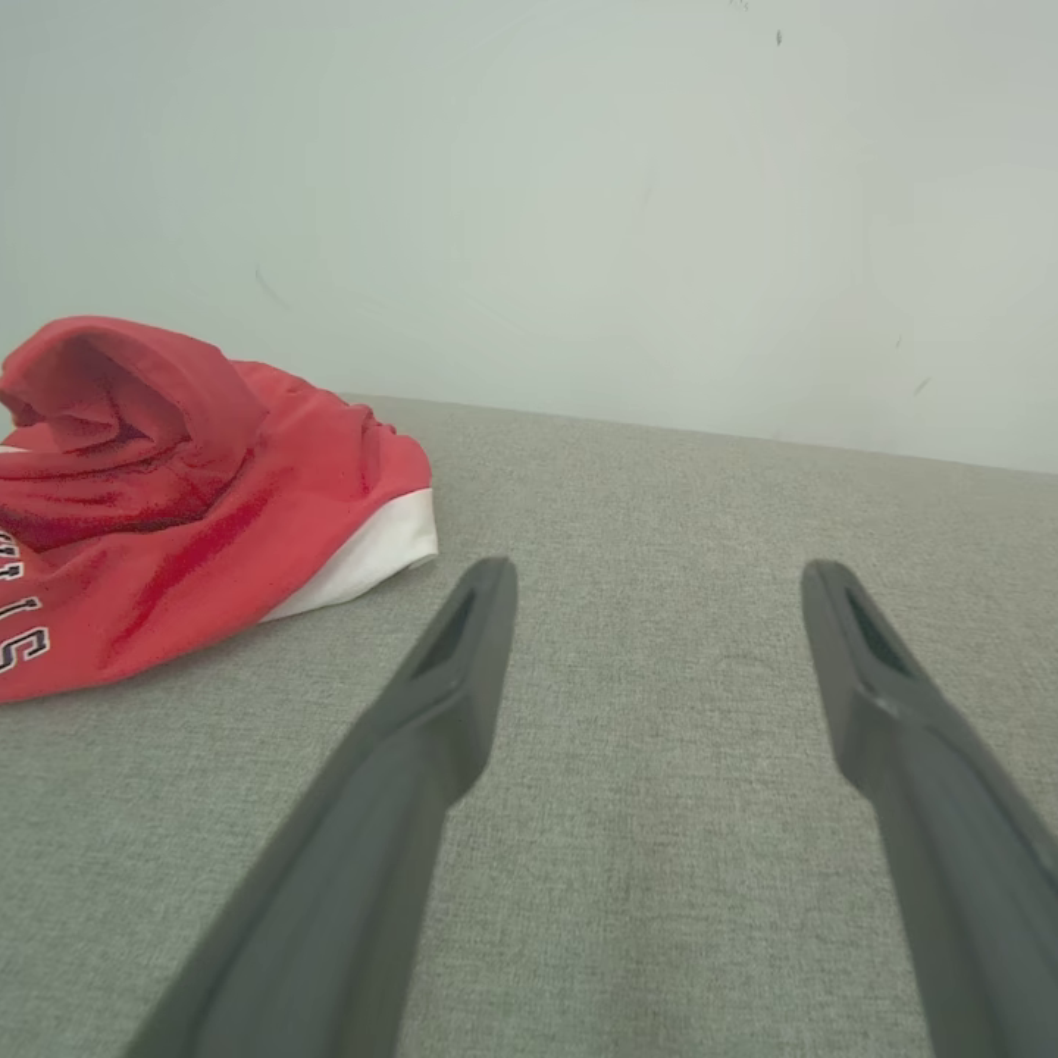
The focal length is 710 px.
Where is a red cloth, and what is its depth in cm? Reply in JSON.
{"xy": [85, 553], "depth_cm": 23.1}
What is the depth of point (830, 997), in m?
0.181
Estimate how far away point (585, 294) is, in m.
0.607
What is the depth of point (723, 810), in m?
0.219
